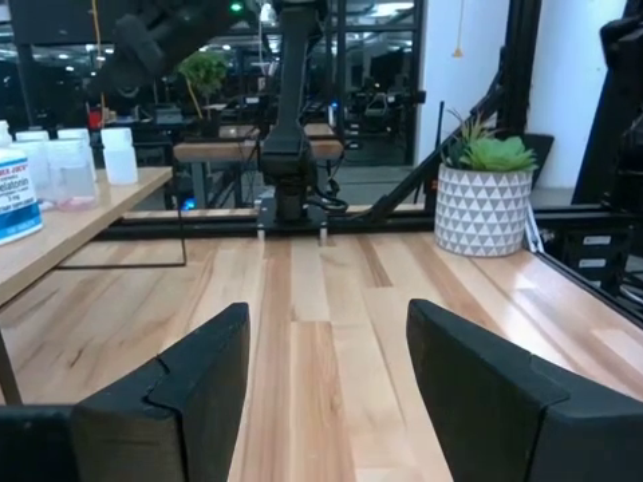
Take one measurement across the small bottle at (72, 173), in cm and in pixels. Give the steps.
Real size ≈ 3.4 cm
Edge pixels: (51, 178), (90, 170)
Apparent size = √((90 − 51)² + (178 − 170)²) = 40 px
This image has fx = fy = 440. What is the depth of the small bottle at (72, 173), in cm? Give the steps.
Distance = focal length × real size / apparent size = 440 × 3.4 / 40 = 37.4 cm
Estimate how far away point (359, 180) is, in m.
3.444
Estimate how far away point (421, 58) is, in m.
3.486
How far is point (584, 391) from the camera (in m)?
0.061
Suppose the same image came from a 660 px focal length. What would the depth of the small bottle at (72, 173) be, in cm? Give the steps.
Distance = focal length × real size / apparent size = 660 × 3.4 / 40 = 56.1 cm
